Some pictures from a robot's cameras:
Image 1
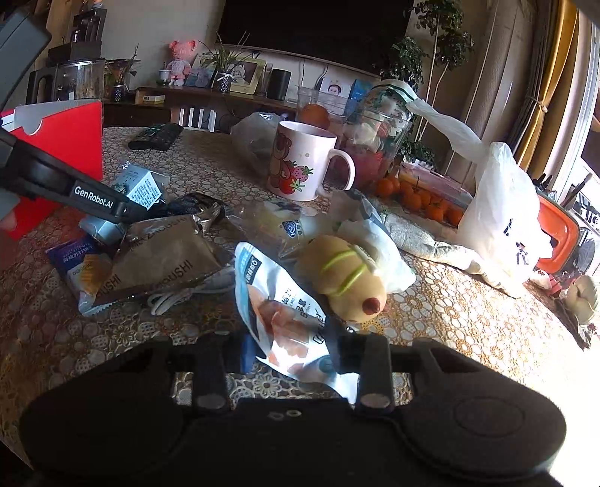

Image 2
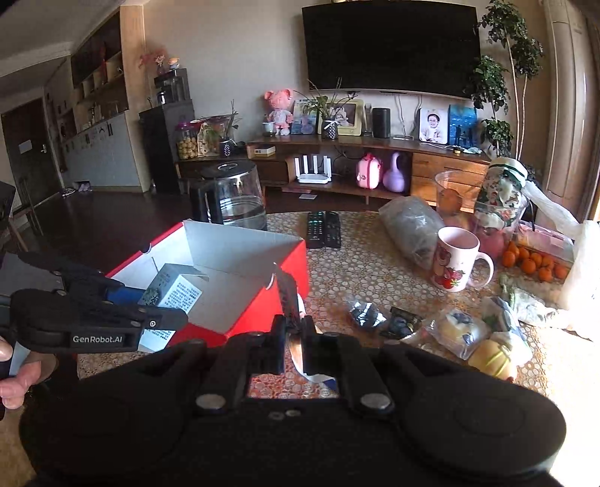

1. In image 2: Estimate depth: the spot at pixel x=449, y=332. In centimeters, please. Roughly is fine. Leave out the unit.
34
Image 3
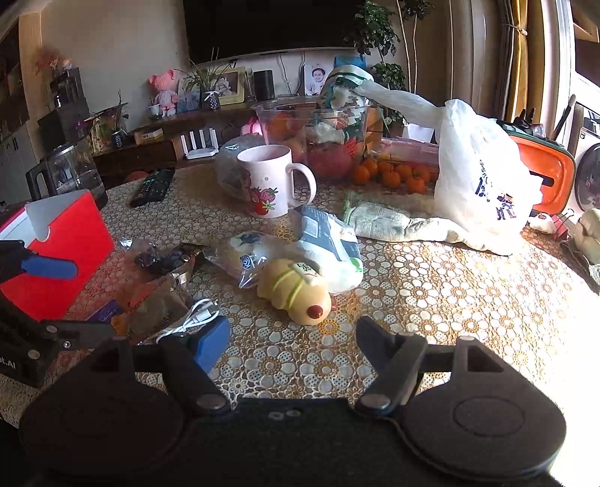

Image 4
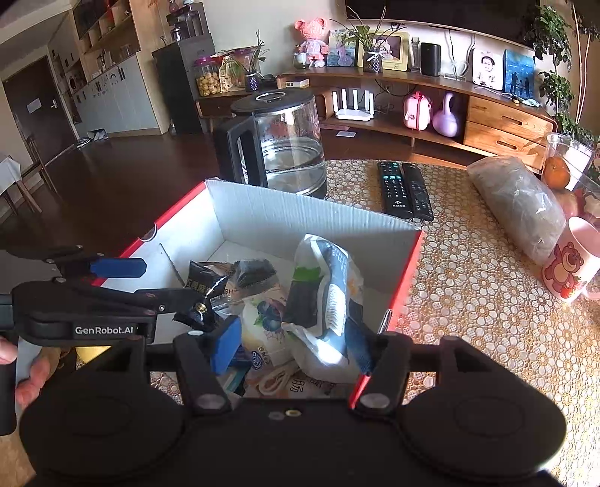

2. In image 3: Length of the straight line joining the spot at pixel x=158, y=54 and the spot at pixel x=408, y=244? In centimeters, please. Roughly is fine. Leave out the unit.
225
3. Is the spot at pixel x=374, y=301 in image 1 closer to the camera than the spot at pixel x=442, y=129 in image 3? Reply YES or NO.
YES
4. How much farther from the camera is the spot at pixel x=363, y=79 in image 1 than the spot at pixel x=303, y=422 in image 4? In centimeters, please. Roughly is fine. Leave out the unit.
149
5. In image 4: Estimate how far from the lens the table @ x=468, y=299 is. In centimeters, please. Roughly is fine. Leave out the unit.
29
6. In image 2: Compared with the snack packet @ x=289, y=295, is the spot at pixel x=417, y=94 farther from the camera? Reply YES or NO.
YES
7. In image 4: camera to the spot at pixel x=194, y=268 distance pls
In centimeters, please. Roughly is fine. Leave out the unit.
29
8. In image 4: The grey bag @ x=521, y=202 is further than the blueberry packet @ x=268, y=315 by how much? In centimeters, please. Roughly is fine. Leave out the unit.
6
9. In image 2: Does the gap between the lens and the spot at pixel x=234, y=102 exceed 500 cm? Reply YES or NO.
NO
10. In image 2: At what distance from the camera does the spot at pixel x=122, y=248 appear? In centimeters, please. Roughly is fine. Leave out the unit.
181
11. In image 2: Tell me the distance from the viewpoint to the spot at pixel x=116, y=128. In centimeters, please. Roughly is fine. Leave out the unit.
249
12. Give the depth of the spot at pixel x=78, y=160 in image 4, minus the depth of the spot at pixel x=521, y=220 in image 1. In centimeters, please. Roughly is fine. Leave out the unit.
256
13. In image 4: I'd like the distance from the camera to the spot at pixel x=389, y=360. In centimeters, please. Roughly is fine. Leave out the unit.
8
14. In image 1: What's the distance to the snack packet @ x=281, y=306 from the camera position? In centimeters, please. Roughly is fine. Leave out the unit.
13
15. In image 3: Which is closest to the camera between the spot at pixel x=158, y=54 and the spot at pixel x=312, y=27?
spot at pixel x=312, y=27
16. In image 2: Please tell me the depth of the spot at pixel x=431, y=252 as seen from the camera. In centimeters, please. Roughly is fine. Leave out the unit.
49
